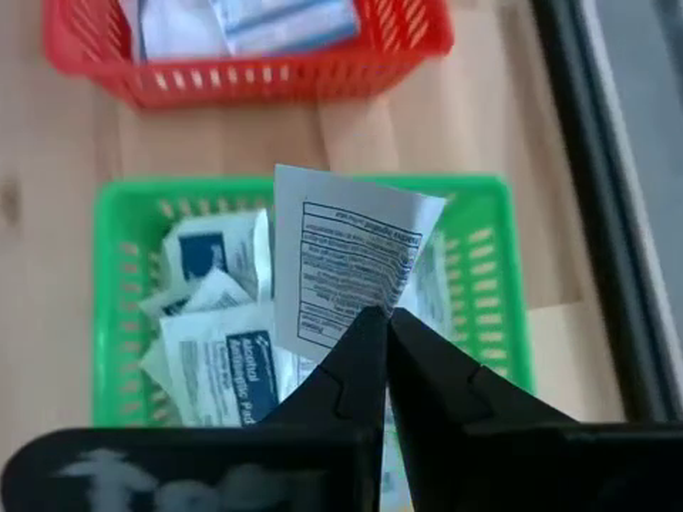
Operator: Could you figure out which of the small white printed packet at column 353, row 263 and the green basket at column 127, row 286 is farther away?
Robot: the green basket
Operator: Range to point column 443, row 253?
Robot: 199 millimeters
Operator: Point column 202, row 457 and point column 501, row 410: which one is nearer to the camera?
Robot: point column 202, row 457
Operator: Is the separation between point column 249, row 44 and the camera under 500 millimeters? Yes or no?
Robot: yes
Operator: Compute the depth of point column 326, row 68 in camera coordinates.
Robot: 191 millimeters
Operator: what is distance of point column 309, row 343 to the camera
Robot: 130 millimeters
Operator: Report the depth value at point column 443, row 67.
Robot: 251 millimeters
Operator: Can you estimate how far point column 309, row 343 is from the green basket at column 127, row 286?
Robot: 77 millimeters
